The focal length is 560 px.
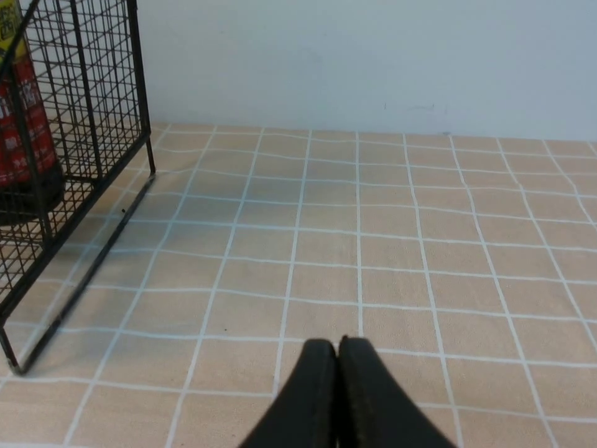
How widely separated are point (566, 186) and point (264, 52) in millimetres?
324

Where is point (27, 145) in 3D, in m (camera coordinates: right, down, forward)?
(-0.158, -0.046, 0.339)

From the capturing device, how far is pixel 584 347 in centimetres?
36.1

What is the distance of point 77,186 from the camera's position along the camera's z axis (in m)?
0.459

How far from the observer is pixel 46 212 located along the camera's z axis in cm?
36.6

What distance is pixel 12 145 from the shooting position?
1.149 feet

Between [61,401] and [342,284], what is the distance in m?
0.195

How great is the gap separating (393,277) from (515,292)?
0.089 metres

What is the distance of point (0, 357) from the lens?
341 mm

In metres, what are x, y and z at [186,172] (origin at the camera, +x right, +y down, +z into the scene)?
(-0.104, -0.049, 0.534)

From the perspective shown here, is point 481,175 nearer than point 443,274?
No

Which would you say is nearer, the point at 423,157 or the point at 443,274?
the point at 443,274

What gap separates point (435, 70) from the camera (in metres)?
0.576

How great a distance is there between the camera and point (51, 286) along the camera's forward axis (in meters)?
0.395

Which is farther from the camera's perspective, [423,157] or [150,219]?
[423,157]

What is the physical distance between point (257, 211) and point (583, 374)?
27.4 cm

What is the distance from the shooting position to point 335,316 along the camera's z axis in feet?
1.245

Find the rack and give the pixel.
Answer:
(84,125)
